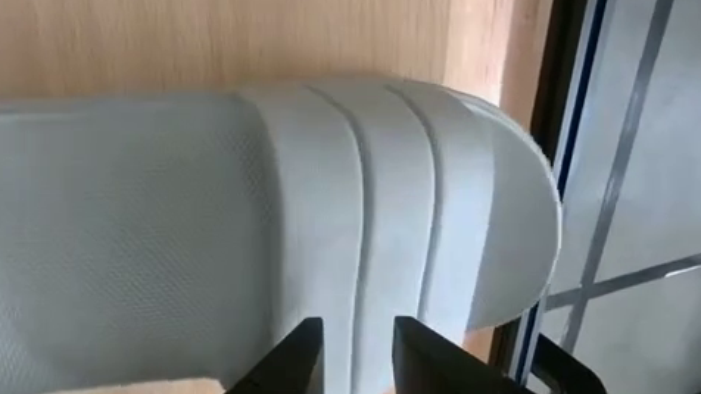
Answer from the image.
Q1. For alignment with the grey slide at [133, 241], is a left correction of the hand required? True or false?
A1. true

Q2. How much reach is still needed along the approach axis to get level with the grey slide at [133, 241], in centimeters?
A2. roughly 2.4 cm

